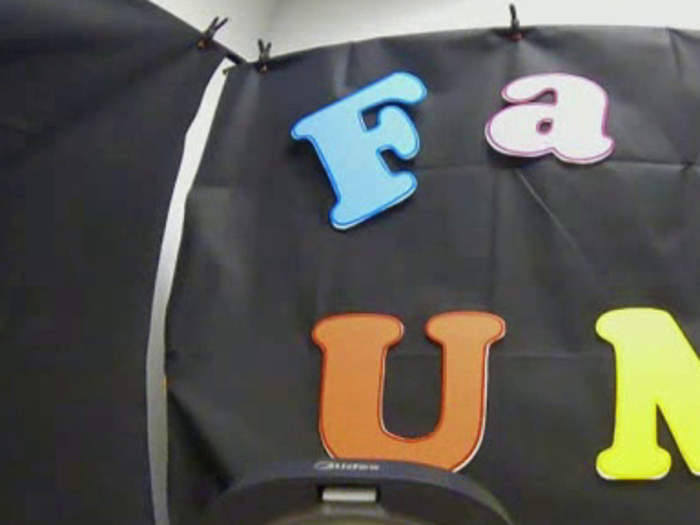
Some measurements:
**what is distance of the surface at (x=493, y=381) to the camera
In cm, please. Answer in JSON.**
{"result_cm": 79.5}

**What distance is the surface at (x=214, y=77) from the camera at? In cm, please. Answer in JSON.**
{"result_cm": 121.6}

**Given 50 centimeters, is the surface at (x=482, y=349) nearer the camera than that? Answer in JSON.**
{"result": false}

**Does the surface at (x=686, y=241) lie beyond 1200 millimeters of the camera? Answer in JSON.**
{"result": false}

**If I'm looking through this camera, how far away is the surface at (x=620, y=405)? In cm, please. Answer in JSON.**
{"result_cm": 71.8}

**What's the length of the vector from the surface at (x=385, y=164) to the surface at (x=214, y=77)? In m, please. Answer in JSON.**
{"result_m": 0.508}

